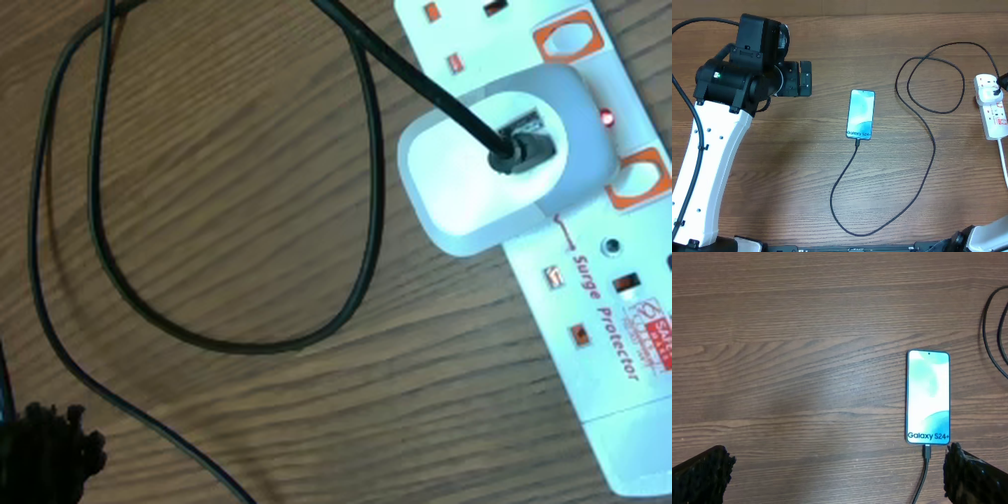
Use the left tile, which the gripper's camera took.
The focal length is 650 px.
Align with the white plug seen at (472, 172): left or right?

right

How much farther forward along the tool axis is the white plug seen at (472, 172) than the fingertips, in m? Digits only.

0.122

